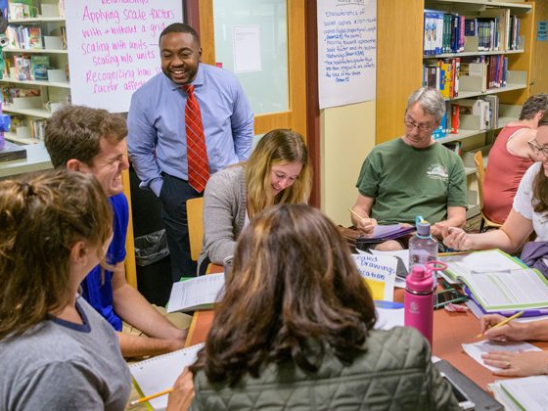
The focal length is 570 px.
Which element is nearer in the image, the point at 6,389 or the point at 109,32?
the point at 6,389

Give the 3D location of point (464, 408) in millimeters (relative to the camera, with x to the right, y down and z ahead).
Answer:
(377, 402, 1125)

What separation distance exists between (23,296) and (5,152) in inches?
49.7

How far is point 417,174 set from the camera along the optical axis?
9.23 feet

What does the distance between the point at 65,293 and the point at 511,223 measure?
5.70ft

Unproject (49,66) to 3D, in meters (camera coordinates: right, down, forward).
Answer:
(-1.19, -0.74, 3.02)

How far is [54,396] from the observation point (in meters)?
0.93

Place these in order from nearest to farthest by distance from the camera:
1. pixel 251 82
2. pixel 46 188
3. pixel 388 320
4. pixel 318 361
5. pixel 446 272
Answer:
pixel 318 361 → pixel 46 188 → pixel 388 320 → pixel 446 272 → pixel 251 82

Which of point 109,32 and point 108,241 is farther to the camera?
point 109,32

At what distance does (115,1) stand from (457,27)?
8.90ft

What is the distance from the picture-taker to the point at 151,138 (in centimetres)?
289

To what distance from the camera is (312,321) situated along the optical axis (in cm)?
85

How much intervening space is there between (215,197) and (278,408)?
1398 mm

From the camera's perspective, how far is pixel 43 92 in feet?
10.2

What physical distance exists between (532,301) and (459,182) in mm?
1229

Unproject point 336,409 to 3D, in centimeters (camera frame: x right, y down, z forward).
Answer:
(9, 29, 82)

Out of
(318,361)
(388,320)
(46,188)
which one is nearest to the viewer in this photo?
(318,361)

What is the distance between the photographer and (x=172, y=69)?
280 centimetres

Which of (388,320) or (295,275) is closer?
(295,275)

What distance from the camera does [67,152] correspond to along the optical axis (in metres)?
1.68

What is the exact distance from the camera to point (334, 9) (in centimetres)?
384

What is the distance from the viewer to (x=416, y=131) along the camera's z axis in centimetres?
277

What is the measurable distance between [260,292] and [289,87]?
302 cm
